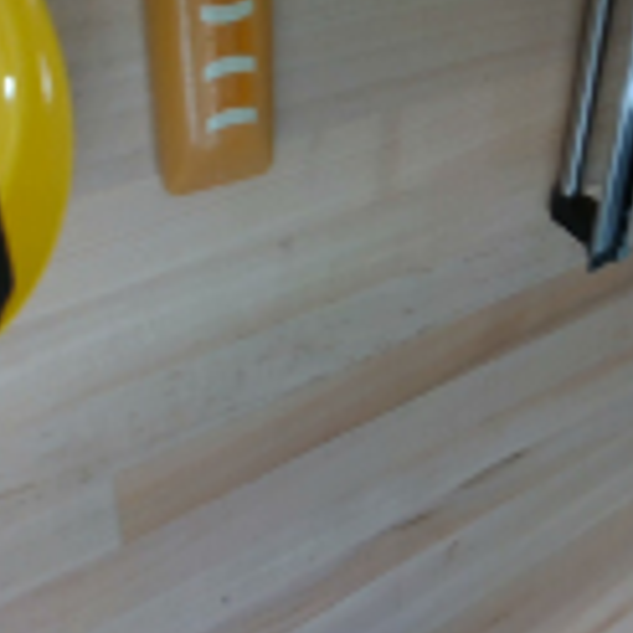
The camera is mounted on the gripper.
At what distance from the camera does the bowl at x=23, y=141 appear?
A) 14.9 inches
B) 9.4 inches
B

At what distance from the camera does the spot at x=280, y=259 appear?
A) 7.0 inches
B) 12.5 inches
B

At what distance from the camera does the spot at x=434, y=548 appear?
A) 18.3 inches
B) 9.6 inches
A

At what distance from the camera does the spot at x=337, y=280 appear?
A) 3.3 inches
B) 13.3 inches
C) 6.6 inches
B

